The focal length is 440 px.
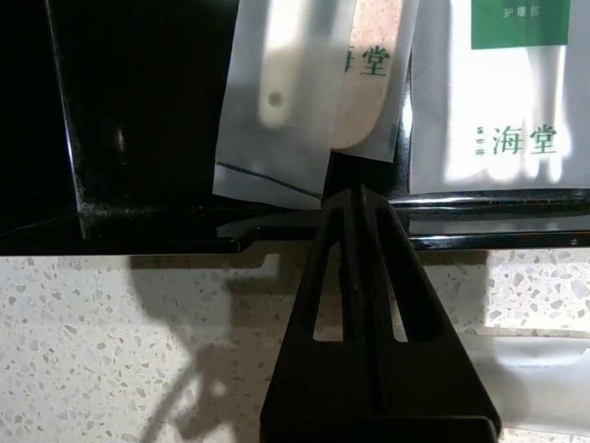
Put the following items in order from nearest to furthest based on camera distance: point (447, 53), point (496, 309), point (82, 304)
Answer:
point (447, 53), point (496, 309), point (82, 304)

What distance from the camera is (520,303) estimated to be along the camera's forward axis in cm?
15.8

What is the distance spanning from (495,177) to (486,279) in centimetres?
4.1

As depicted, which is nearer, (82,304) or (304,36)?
(304,36)

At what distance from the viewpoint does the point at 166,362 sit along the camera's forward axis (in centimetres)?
18.6

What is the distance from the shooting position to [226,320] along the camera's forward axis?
0.178 metres

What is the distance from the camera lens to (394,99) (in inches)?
5.54

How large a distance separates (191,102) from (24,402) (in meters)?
0.154

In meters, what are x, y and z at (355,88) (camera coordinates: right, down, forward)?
(0.020, -0.043, 0.142)

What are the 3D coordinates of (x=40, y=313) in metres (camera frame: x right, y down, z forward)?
(-0.108, 0.039, 0.192)

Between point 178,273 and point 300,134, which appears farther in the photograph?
point 178,273

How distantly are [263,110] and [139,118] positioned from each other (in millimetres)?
50

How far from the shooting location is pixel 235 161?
0.507 ft

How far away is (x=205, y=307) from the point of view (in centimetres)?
17.9

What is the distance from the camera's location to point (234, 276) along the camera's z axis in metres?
0.175

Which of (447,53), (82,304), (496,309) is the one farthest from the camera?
(82,304)

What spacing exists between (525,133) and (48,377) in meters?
0.213

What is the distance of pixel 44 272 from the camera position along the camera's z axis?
189mm

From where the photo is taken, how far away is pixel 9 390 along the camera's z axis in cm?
20.1

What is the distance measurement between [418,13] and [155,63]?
0.092m

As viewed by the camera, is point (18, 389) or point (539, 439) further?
point (18, 389)

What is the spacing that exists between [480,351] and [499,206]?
0.173ft

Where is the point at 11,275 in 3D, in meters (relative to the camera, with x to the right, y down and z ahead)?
(-0.120, 0.023, 0.192)
